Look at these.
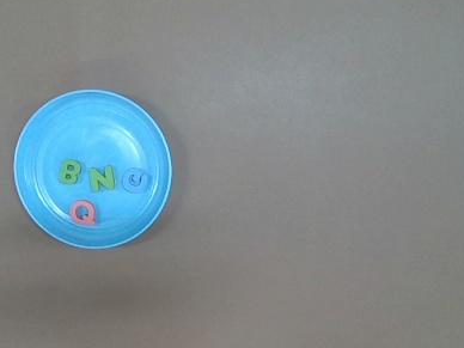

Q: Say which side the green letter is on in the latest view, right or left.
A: left
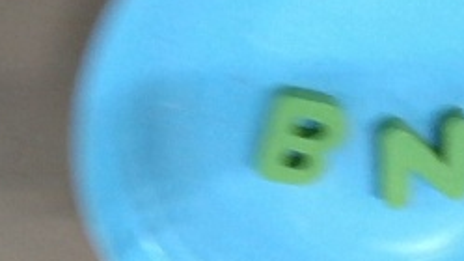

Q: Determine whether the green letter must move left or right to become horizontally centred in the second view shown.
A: left
